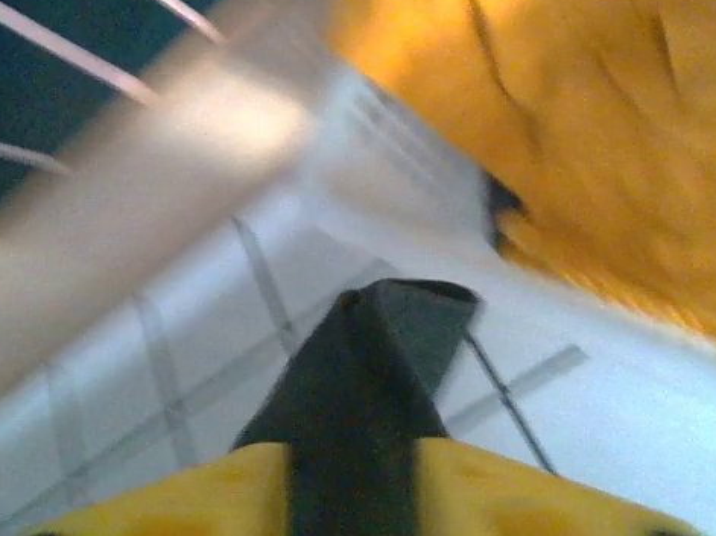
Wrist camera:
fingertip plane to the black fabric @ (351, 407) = 0.01 m.
